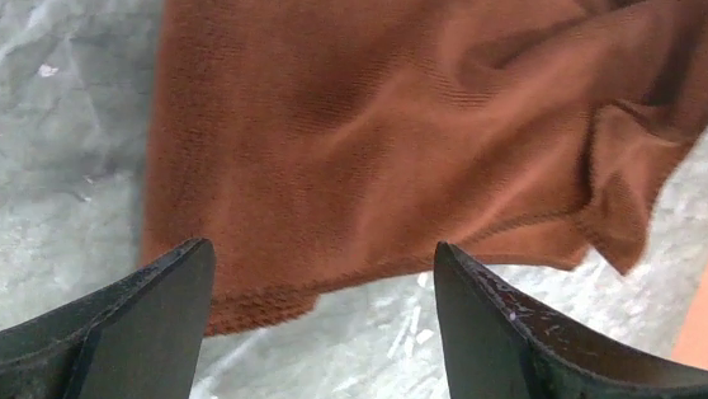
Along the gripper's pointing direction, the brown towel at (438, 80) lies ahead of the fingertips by 83 millimetres.
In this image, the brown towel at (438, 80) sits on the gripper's right.
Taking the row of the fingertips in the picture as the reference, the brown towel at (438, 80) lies above it.
